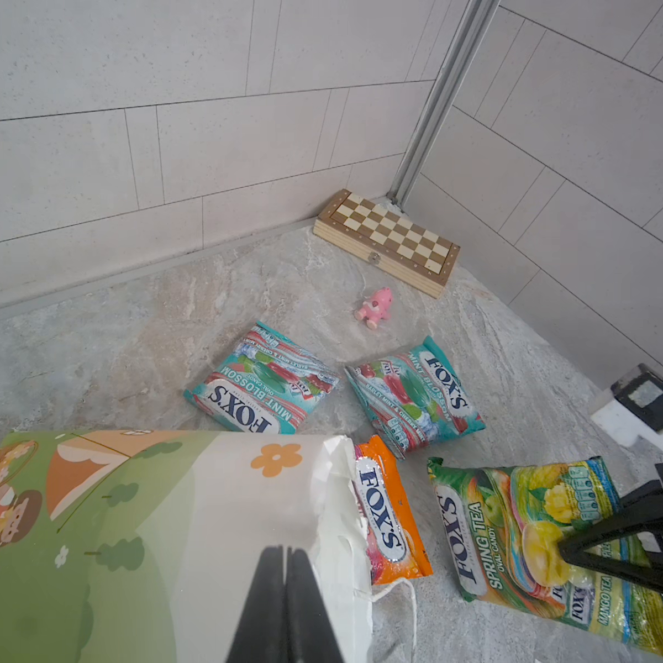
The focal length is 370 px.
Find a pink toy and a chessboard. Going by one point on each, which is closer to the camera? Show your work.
Pink toy: pixel (374, 309), depth ≈ 55.7 cm
Chessboard: pixel (356, 224), depth ≈ 65.3 cm
Comparison: 55.7 < 65.3
Closer to the camera: pink toy
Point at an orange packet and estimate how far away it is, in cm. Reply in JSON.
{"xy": [396, 546], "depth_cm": 38.4}
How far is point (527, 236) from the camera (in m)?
0.650
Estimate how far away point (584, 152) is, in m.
0.549
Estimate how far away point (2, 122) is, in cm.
36.3
